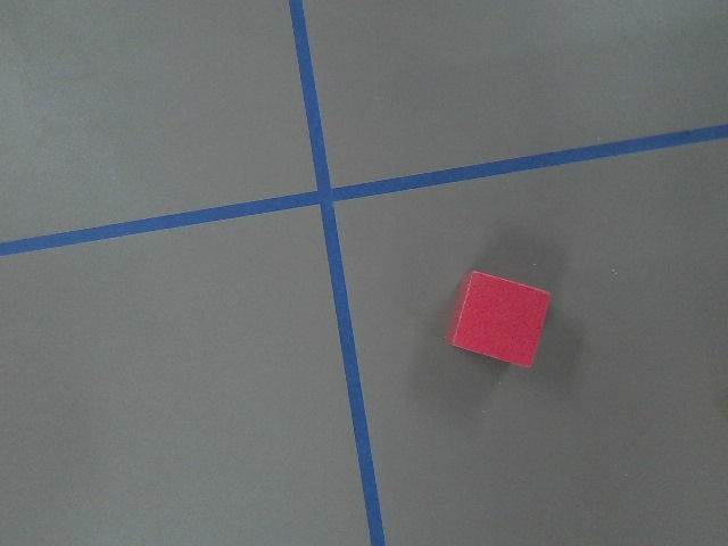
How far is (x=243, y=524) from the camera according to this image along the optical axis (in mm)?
382

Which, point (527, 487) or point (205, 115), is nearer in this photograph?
point (527, 487)

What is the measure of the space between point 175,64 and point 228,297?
0.606ft

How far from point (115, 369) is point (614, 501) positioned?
1.226 ft

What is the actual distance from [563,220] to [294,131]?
21.0 centimetres

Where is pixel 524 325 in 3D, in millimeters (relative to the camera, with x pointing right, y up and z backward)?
(101, -32, -332)

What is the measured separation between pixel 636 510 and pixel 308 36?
0.420 metres

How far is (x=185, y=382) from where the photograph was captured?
1.279 ft

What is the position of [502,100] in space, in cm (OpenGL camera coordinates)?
(10.3, 13.0, -39.3)

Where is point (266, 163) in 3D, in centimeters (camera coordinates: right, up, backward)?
(-7.3, 8.4, -39.8)

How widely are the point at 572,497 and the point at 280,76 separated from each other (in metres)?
0.375

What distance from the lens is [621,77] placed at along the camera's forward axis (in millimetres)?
390

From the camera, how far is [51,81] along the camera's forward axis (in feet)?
1.343

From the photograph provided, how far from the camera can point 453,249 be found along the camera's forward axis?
0.388 meters

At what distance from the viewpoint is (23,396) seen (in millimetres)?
395

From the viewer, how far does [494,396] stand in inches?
14.96

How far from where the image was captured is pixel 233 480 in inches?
15.12

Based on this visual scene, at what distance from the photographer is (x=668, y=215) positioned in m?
0.382

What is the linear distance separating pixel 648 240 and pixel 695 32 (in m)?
0.161

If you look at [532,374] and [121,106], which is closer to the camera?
[532,374]
